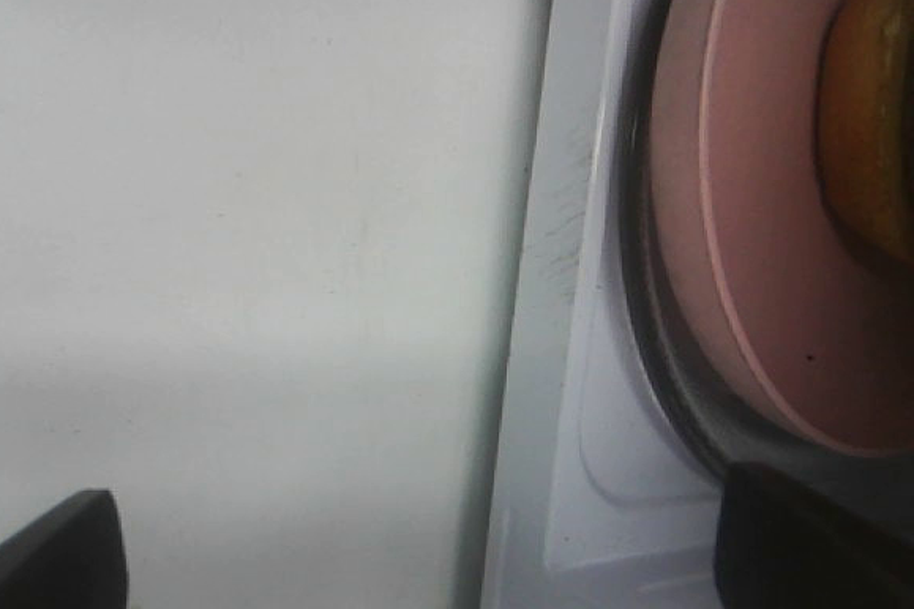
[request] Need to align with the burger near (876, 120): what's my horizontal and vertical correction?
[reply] Approximately 14.8 centimetres to the right and 4.4 centimetres up.
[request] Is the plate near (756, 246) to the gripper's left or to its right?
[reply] My answer: right.
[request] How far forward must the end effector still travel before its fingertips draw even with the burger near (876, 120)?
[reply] 15.0 centimetres or so.
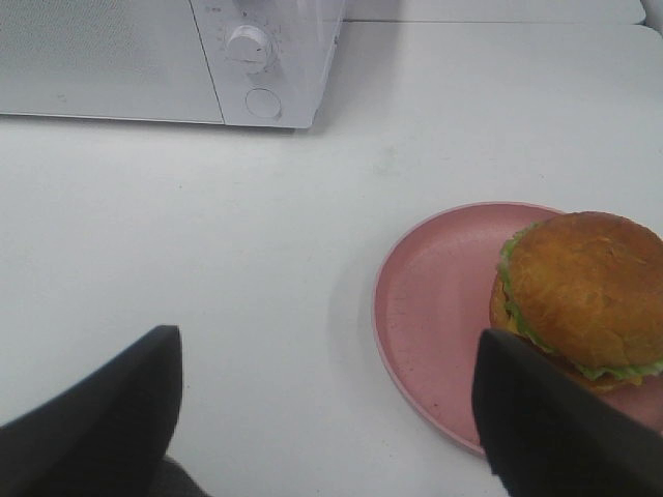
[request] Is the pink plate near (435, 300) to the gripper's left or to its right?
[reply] My answer: right.
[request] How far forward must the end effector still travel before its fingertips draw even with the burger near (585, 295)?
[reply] 15.2 centimetres or so.
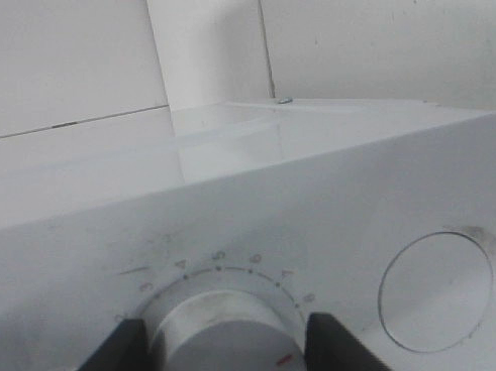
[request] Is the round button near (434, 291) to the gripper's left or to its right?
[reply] My answer: right.
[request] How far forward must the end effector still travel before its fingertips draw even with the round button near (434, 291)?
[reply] 1.9 centimetres or so.
